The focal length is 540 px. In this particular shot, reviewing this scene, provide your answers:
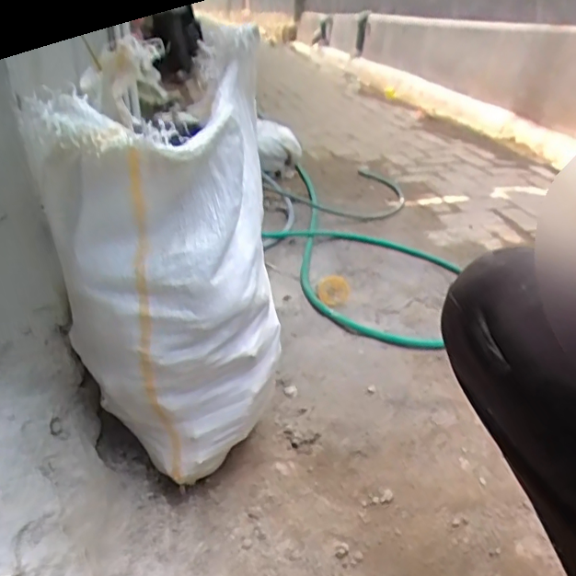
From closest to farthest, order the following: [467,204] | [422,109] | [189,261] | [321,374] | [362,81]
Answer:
1. [189,261]
2. [321,374]
3. [467,204]
4. [422,109]
5. [362,81]

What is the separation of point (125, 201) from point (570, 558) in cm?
57.3

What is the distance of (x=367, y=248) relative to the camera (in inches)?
56.16

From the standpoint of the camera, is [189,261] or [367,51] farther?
[367,51]

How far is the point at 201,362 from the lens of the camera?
65.0cm

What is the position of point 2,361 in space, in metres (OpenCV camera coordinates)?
(-0.383, 0.098, 0.725)

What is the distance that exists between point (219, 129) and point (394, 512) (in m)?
0.563

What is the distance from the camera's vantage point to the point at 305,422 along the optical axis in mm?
897

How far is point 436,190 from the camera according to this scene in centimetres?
168.8

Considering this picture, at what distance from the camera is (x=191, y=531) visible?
681 mm

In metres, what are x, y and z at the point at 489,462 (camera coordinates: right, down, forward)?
(0.313, 0.270, 0.837)

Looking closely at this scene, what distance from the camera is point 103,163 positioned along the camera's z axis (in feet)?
1.719

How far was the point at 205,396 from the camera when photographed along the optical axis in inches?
26.86

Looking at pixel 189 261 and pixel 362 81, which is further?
pixel 362 81

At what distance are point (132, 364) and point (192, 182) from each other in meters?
0.235

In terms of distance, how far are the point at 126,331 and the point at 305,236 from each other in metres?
0.945

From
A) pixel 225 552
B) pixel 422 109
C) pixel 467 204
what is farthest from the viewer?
pixel 422 109

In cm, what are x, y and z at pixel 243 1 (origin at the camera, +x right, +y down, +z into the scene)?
(-17.6, -113.2, 213.2)

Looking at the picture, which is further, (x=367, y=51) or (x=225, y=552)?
(x=367, y=51)

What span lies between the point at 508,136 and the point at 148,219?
1.816 meters

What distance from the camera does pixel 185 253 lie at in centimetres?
58.1

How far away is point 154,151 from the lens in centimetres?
51.2

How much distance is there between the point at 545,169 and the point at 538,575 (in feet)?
4.767
